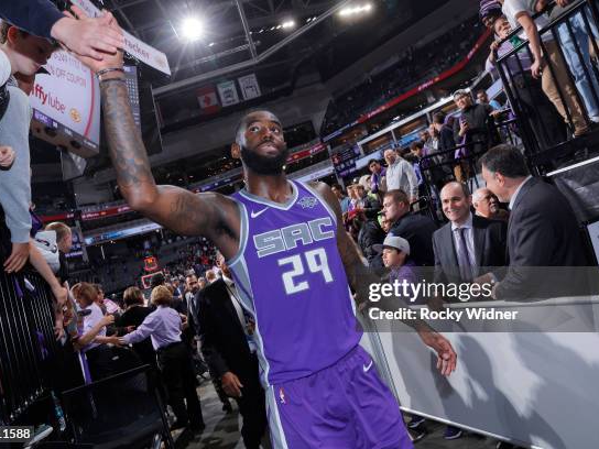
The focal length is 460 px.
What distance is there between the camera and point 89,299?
5.80 meters

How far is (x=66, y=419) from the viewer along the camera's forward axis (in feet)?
9.55

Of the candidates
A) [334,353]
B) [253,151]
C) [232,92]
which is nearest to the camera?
[334,353]

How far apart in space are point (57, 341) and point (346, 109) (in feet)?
91.1

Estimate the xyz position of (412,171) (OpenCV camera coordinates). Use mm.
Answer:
(1895, -898, 7691)

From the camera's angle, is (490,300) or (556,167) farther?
(556,167)

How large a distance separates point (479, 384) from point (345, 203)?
6936mm

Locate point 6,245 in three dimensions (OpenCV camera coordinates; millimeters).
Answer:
(-1266, 92, 1956)

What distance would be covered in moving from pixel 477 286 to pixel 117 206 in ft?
113

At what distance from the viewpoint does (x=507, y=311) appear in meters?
3.14

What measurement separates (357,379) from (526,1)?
399cm

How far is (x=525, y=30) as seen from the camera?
402 centimetres

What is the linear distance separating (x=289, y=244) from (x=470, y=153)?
5182 millimetres

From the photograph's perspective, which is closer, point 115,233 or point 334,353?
point 334,353

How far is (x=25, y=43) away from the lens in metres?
1.79

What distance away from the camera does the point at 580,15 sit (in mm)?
3944

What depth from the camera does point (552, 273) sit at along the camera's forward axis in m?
3.04

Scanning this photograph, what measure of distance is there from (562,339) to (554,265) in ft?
1.65

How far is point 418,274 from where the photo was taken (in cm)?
438

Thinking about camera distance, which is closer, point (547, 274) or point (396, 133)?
point (547, 274)

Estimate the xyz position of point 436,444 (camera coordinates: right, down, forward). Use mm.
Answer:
(1162, 1863, 3885)

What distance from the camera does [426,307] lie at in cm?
393

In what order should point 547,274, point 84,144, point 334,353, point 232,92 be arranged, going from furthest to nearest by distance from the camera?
point 232,92 → point 84,144 → point 547,274 → point 334,353
